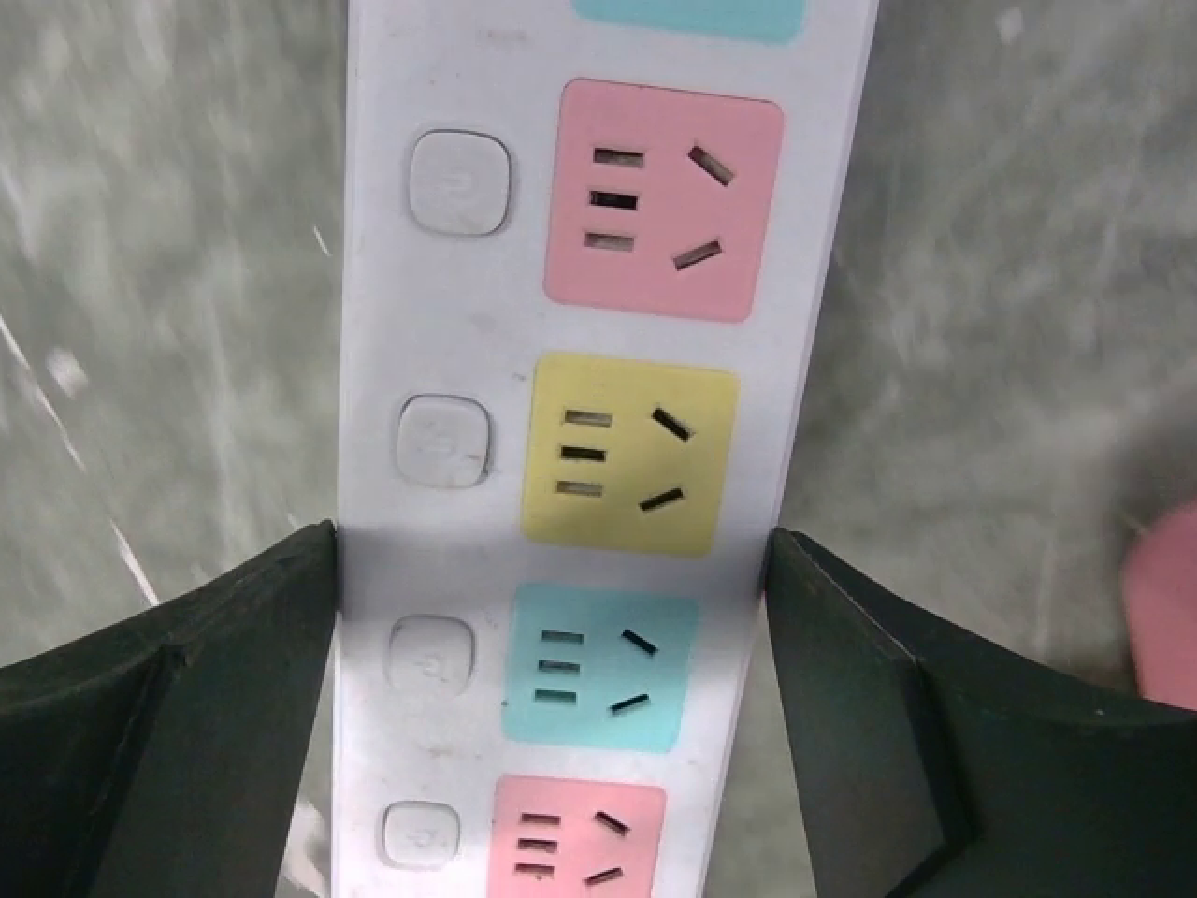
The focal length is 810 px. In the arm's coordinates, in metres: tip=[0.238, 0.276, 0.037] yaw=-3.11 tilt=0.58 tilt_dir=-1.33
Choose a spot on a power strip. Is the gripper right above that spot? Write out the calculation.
Power strip: at (601, 141)
Going straight down, the gripper lands at: (559, 547)
Error right in the image ≈ 0.008 m
Error up in the image ≈ 0.070 m
Image right, in the arm's axes = (cos(yaw), sin(yaw)) = (cos(-3.11), sin(-3.11)) = (-1.000, -0.032)
Image up, in the arm's axes = (-sin(yaw), cos(yaw)) = (0.032, -1.000)
Move = error right × image right + error up × image up = 0.008 × (-1.000, -0.032) + 0.070 × (0.032, -1.000) = (-0.006, -0.070) m
New position = tip + move = (0.238, 0.276) + (-0.006, -0.070) = (0.232, 0.206) m
Length of the move = √((-0.006)² + (-0.070)²) = 0.070 m
Lined up (within 0.02 m)? 0.070 ≥ 0.02, so no
